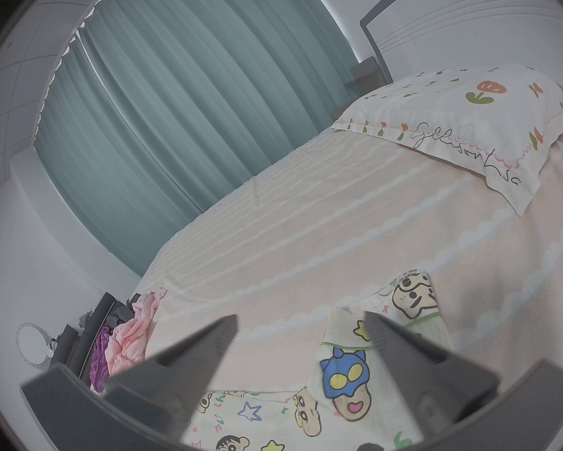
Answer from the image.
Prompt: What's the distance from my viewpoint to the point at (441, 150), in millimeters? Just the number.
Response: 187

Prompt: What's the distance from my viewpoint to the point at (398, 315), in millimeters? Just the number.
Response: 121

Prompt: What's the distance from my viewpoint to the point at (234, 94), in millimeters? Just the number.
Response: 994

